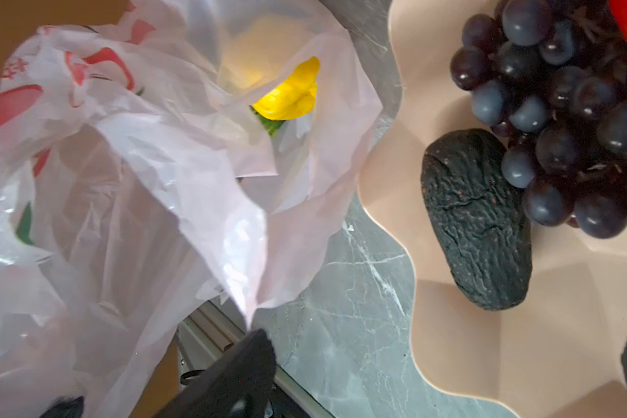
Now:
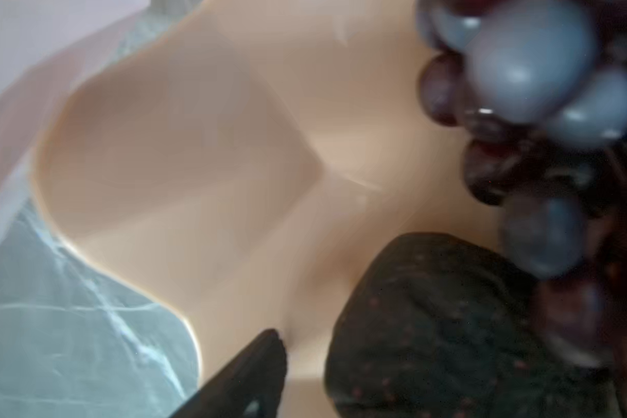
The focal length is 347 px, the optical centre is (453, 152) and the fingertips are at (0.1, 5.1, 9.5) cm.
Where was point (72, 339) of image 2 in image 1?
[355, 280]
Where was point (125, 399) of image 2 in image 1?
[378, 315]
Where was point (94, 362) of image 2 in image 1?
[364, 293]
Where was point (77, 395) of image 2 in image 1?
[358, 313]
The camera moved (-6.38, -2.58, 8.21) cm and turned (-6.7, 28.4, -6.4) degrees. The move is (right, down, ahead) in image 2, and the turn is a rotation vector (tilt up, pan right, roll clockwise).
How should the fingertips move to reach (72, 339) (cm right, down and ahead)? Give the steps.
In image 1: (355, 280)
Lens distortion: small
Corrected for the turn = (355, 280) rotated by (6.7, -28.4, 6.4) degrees = (108, 244)
Disparity in y = 244 − 339 = -95 px
Pixels from centre = 244 − 152 = 92 px
Depth = (focal length × move down − pixels from centre × move ahead) / disparity = (347 × (-2.58) − 92 × 8.21) / (-95) = (-895.26 − 755.32) / (-95) = -1650.58 / (-95) = 17.4 cm
Right of the camera ≈ -19.2 cm
Down from the camera ≈ 8.8 cm
From the fingertips = (right, down, depth) − fingertips = (-19.2, 8.8, 17.4) − (0.1, 5.1, 9.5) = (-19.3, 3.7, 7.9) cm
Between the fingers? no
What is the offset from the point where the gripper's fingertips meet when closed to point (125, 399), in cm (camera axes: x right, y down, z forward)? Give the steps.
In image 1: (378, 315)
Lens distortion: small
Corrected for the turn = (378, 315) rotated by (6.7, -28.4, 6.4) degrees = (145, 284)
Disparity in y = 284 − 399 = -115 px
Pixels from centre = 284 − 152 = 132 px
Depth = (focal length × move down − pixels from centre × move ahead) / disparity = (347 × (-2.58) − 132 × 8.21) / (-115) = (-895.26 − 1083.72) / (-115) = -1978.98 / (-115) = 17.2 cm
Right of the camera ≈ -16.3 cm
Down from the camera ≈ 11.5 cm
From the fingertips = (right, down, depth) − fingertips = (-16.3, 11.5, 17.2) − (0.1, 5.1, 9.5) = (-16.4, 6.4, 7.7) cm
Between the fingers? no
